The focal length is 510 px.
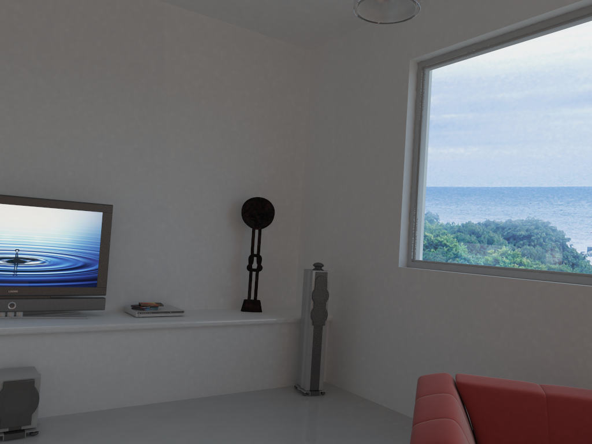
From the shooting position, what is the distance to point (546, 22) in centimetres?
355

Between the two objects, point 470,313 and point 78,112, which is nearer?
point 470,313

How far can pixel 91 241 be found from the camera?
4163 millimetres

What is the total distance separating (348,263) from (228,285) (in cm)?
123

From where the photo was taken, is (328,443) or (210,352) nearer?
(328,443)

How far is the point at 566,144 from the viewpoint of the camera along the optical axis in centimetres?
340

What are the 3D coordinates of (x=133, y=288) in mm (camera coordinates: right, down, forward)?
(-1454, 599, 4597)

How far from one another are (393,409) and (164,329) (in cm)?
202

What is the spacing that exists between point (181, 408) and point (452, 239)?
2.52 metres

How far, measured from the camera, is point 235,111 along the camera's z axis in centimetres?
518

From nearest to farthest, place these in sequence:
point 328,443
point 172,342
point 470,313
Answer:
point 328,443 < point 470,313 < point 172,342

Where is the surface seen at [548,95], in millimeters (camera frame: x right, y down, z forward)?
(1738, -874, 3531)

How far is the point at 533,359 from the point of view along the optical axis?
3.34 m

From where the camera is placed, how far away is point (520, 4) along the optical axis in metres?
3.62

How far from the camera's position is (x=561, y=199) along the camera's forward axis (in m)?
3.40

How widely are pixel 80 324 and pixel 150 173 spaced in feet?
5.01

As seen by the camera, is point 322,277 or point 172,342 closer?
point 172,342

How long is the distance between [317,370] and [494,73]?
2.87 metres

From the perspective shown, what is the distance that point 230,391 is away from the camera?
448 cm

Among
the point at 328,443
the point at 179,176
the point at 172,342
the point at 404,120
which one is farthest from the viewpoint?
the point at 179,176

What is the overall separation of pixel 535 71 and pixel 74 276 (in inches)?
149

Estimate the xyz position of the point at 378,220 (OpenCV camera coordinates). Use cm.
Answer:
(74, -1, 463)

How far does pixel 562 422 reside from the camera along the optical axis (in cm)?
227
